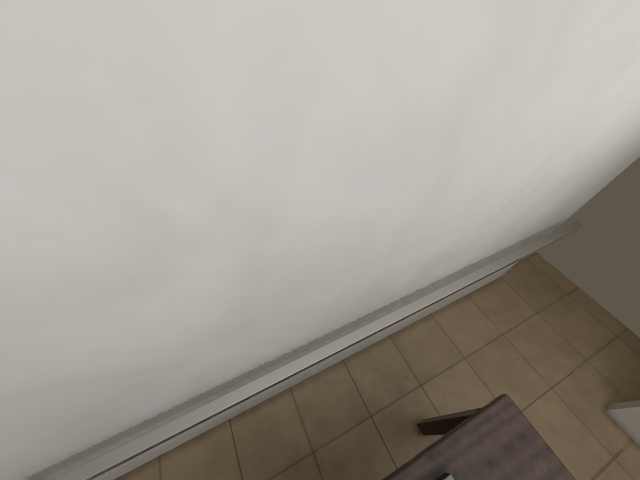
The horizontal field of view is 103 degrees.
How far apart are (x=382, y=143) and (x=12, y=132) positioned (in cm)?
40.0

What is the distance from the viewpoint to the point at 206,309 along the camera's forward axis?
20.45 inches

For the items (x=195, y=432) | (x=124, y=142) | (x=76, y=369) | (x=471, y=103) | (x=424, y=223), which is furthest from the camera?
(x=195, y=432)

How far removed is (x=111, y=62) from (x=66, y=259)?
0.784 ft

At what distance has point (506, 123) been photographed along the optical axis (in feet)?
1.665

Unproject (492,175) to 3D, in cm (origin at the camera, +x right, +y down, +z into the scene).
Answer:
(43.7, -16.4, 64.9)

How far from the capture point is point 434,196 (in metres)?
0.596

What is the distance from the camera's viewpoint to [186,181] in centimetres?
30.2

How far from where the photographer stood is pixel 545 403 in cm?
151.5

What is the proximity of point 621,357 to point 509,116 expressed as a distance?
2.260 m

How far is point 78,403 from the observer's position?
0.568 metres

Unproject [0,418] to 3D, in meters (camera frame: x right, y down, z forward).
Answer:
(-0.600, 0.335, 0.481)

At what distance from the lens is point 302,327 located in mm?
852

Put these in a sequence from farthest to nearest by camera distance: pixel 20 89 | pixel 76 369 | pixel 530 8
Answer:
pixel 76 369 > pixel 530 8 > pixel 20 89

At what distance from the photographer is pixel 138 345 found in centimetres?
50.6

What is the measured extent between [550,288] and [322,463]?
2061 millimetres

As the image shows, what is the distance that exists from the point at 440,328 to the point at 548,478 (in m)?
1.068

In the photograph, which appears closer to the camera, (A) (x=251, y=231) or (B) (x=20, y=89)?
(B) (x=20, y=89)

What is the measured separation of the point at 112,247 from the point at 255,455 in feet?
4.918

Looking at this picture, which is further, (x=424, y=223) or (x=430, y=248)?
(x=430, y=248)

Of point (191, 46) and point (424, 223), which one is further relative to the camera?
point (424, 223)

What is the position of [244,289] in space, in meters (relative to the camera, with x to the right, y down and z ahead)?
(-0.155, 0.102, 0.527)

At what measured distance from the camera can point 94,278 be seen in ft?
1.131
